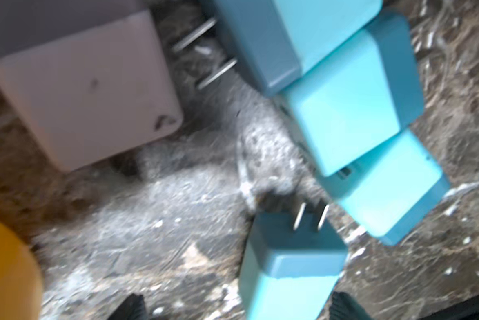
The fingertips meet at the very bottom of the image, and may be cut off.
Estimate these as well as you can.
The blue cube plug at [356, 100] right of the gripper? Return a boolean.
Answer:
true
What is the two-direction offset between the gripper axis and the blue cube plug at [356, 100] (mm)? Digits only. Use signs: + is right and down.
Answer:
(40, -61)
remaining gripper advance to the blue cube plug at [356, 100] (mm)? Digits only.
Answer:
26
